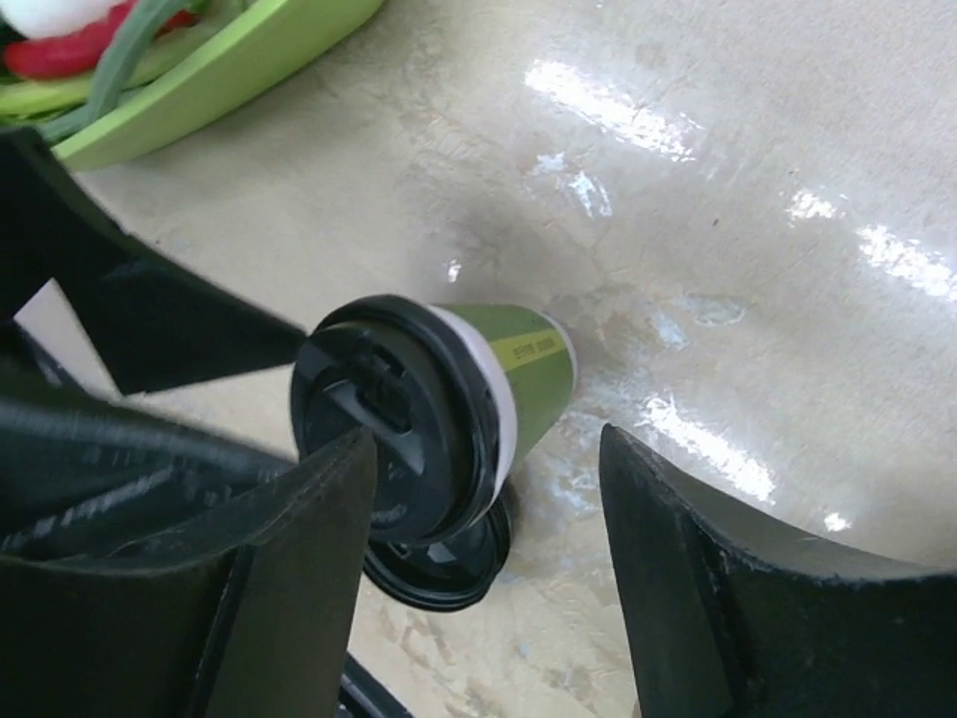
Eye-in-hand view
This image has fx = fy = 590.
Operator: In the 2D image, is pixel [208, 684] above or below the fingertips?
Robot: below
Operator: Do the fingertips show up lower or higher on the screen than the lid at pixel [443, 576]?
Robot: higher
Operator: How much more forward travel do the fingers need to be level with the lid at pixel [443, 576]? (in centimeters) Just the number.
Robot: 3.6
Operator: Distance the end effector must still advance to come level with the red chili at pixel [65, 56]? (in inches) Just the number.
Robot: 9.9
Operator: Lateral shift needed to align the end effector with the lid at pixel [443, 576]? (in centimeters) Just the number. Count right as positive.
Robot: -2.4
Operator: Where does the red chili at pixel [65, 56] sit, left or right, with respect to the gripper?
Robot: left
